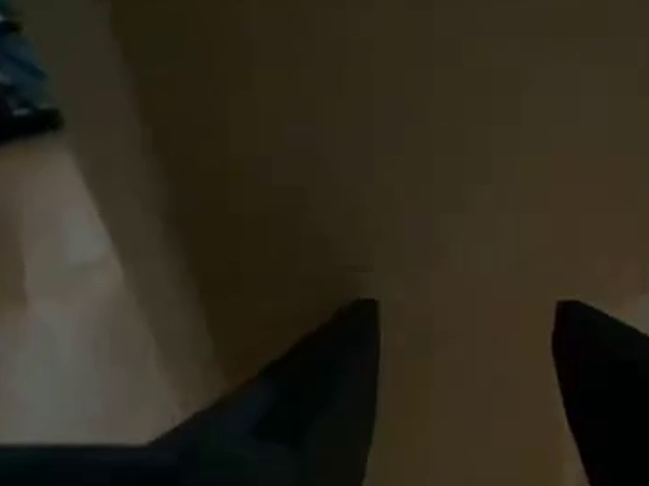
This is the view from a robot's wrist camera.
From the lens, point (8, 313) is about 36.7 cm away.
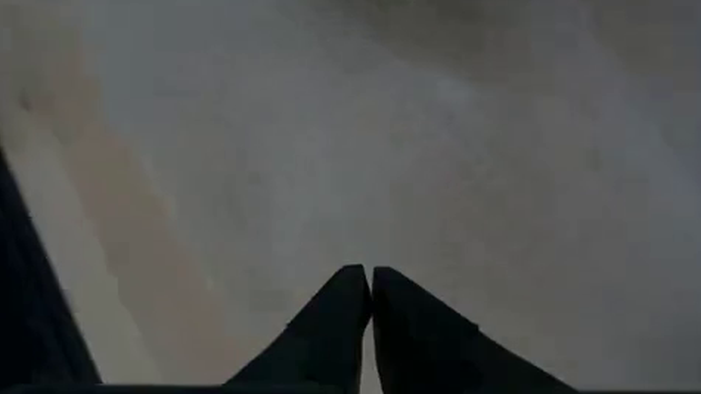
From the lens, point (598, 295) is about 15.8 cm away.
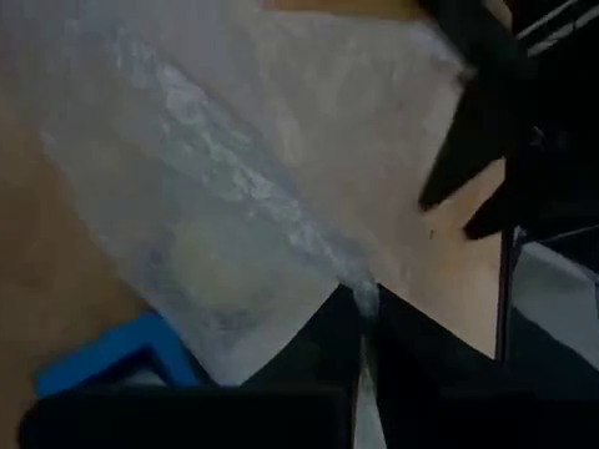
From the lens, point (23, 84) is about 20.2 cm away.
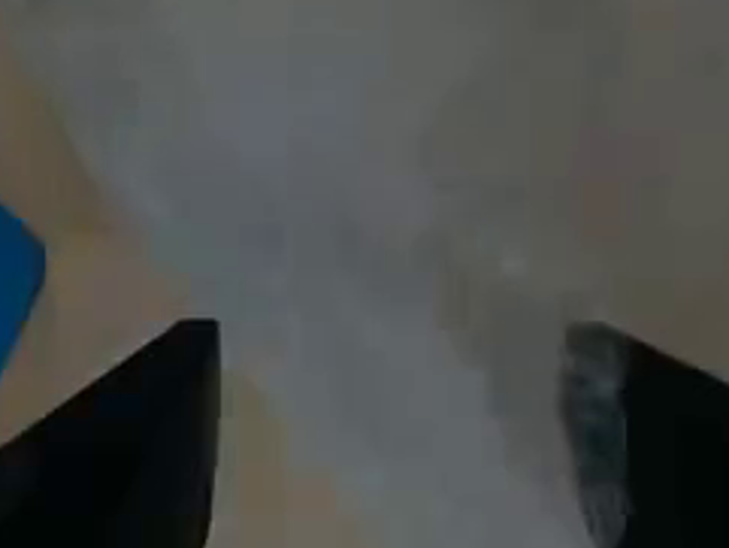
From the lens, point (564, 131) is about 17.0 cm away.
